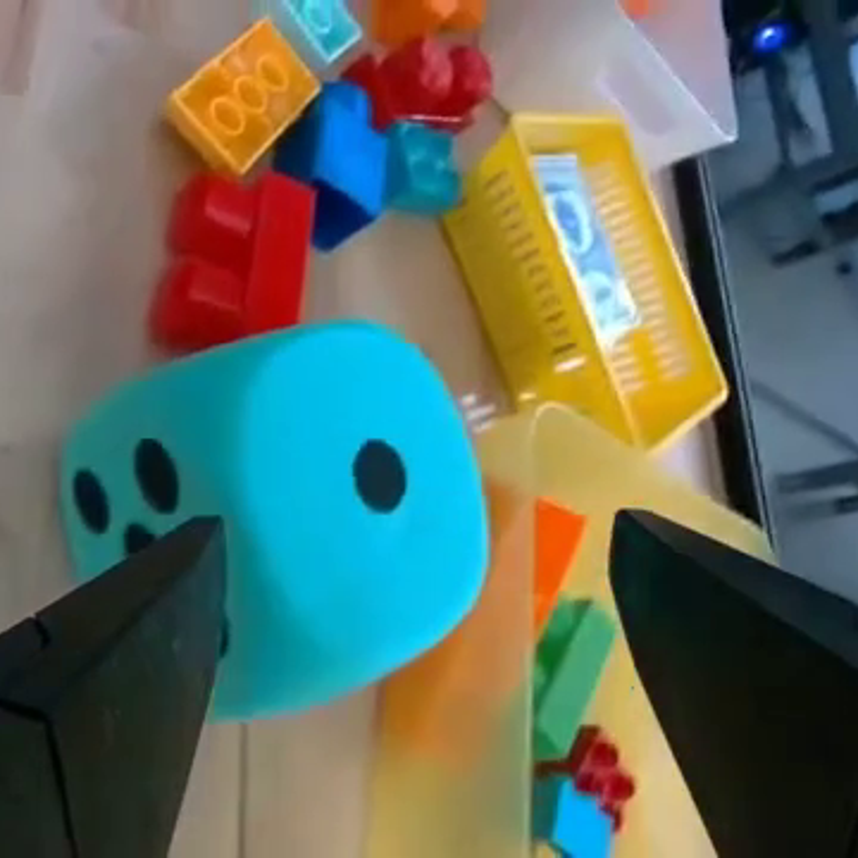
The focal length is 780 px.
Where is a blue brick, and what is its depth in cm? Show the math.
Location: (332, 151)
Endpoints: (309, 109), (369, 225)
Size in the image = sqrt((369 - 309)^2 + (225 - 109)^2) = 131 px
Real size ≈ 4.7 cm
Depth = focal length * real size / size in the image = 780 * 4.7 / 131 = 28.0 cm
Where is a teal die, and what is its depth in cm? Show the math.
Location: (289, 432)
Endpoints: (220, 349), (336, 697)
Size in the image = sqrt((336 - 220)^2 + (697 - 349)^2) = 367 px
Real size ≈ 7.7 cm
Depth = focal length * real size / size in the image = 780 * 7.7 / 367 = 16.4 cm
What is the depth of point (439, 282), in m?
0.35
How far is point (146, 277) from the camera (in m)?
0.24
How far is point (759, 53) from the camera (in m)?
3.22
